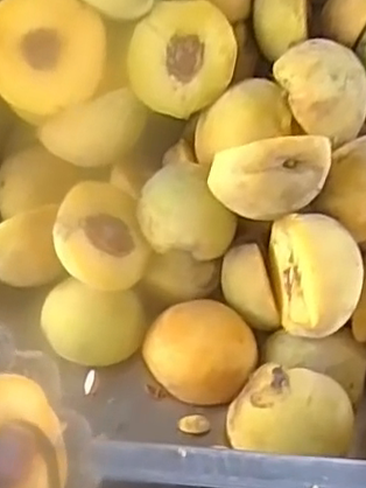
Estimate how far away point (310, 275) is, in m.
0.38
